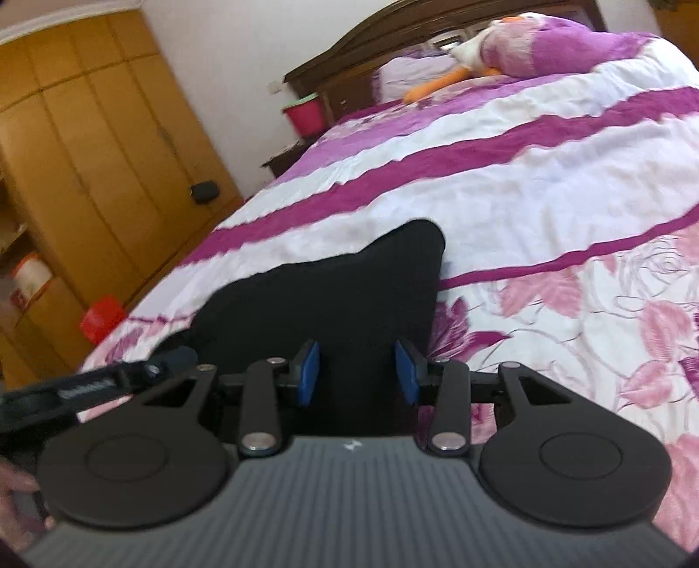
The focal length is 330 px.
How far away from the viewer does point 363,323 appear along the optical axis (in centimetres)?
16.5

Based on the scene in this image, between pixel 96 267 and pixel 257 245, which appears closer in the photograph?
pixel 257 245

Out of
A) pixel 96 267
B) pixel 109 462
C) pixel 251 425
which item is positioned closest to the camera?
pixel 109 462

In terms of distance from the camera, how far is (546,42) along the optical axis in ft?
2.062

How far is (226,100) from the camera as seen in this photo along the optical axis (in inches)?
84.85

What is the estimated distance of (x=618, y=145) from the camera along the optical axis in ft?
0.833

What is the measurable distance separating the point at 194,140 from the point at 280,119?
75.4cm

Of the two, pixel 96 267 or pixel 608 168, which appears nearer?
pixel 608 168

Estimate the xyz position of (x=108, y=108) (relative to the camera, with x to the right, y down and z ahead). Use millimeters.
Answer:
(-1704, -1121, 1548)

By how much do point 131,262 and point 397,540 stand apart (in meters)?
2.170

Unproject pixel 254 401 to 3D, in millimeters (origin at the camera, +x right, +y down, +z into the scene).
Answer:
(-24, 32, 71)

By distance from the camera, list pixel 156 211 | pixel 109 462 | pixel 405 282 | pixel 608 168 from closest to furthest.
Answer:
pixel 109 462
pixel 405 282
pixel 608 168
pixel 156 211

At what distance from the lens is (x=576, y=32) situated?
0.556 m

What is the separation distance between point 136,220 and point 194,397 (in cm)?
220.4

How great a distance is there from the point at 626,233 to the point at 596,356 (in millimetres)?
125

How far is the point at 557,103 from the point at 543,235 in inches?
16.05

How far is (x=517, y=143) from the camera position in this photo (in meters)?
0.393

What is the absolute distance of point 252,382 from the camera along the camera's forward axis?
0.268 ft

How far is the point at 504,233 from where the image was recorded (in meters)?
0.264

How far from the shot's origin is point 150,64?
6.094ft

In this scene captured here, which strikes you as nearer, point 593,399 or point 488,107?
point 593,399

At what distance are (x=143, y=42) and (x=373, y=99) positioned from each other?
208.0 centimetres

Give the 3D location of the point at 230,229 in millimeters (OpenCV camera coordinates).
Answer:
(-355, -116, 877)
